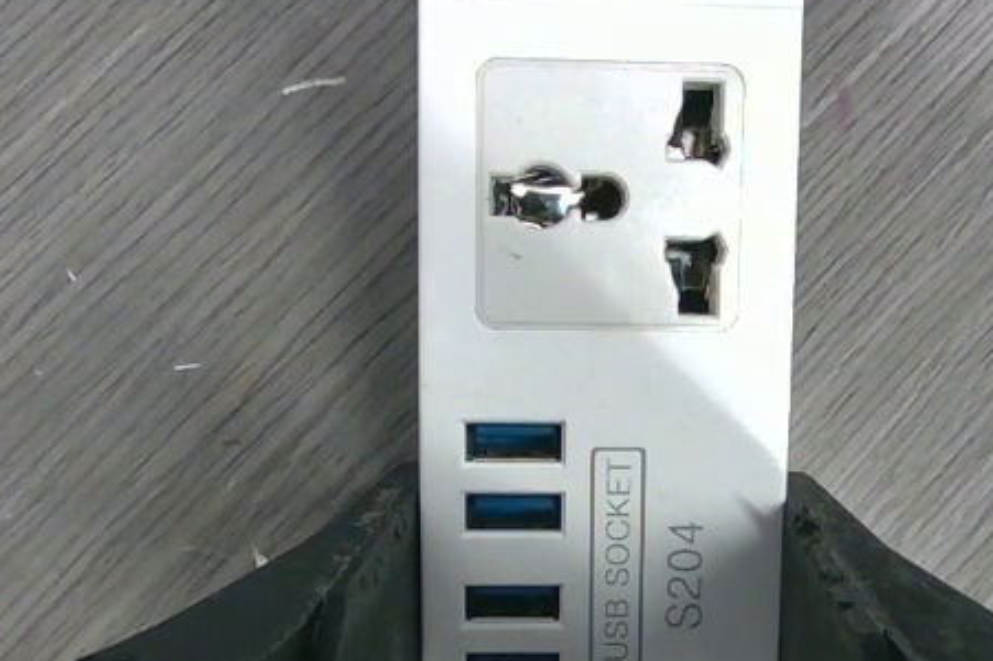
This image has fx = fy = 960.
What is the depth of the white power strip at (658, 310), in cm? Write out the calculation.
Physical size ≈ 4.8 cm
Edges: (421, 310), (791, 310)
Apparent size = 791 - 421 = 370 px
Depth = focal length · physical size / apparent size = 960 · 4.8 / 370 = 12.5 cm
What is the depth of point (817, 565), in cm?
10.8
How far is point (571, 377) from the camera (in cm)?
12.4
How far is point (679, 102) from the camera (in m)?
0.123
